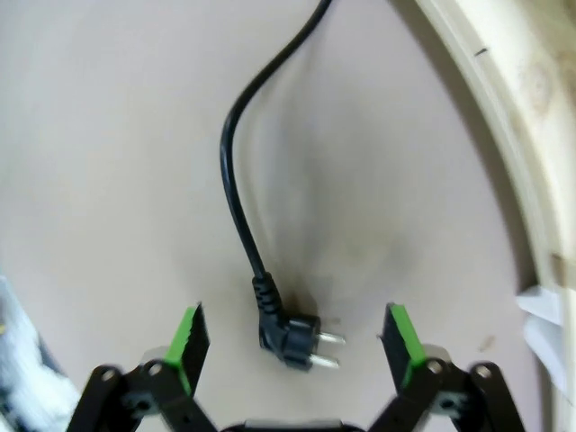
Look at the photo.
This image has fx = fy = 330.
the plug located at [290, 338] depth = 19 centimeters
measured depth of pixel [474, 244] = 20 centimeters
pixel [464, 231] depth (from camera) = 20 centimeters
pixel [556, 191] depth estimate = 12 centimeters
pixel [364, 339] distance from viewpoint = 21 centimeters
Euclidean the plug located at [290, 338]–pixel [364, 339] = 6 centimeters
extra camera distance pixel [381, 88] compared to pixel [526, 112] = 7 centimeters
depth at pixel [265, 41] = 18 centimeters
